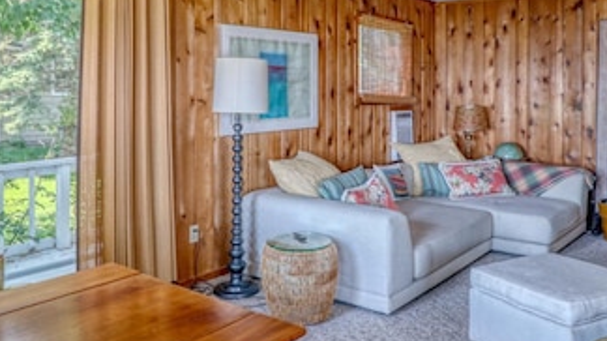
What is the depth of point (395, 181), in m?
4.691
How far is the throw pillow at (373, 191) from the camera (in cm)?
385.5
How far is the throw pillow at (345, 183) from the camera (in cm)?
403.1
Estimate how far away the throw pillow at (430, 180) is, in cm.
499.2
